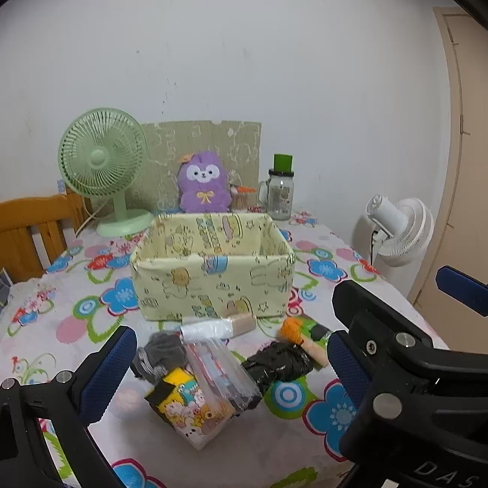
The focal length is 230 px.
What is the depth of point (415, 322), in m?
0.278
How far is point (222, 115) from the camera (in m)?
0.593
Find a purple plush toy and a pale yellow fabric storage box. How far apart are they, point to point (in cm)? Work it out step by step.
Purple plush toy: pixel (204, 181), depth ≈ 58.3 cm
Pale yellow fabric storage box: pixel (212, 277), depth ≈ 26.0 cm
Offset across the image ≈ 23.5 cm
Depth offset = 58.3 − 26.0 = 32.3 cm
Straight-line distance = √(offset across the image² + depth offset²) = √(23.5² + 32.3²) = 39.9 cm
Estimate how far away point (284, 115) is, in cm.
61.4
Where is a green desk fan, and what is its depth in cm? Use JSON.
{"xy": [103, 169], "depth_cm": 41.2}
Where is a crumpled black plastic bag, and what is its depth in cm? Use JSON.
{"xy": [278, 364], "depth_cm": 20.5}
